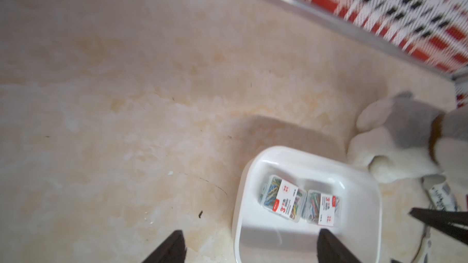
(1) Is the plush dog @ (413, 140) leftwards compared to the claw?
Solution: no
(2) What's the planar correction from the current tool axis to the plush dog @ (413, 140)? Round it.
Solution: right 27 cm, down 4 cm
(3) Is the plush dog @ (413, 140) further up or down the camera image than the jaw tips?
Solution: up
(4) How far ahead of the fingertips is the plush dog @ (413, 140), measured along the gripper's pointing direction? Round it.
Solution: 19 cm
